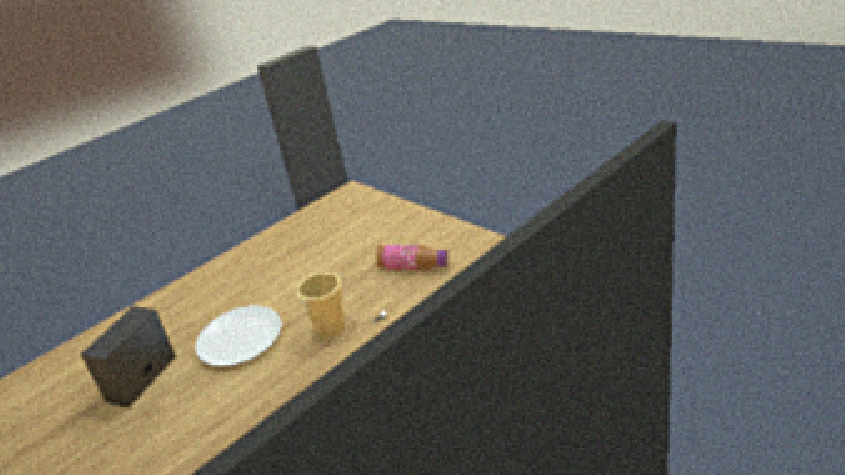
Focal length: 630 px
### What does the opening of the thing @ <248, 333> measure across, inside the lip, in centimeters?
13.4

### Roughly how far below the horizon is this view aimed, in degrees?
32

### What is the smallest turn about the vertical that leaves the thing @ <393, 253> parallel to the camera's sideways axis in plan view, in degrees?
15

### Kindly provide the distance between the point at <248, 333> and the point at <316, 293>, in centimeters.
13.3

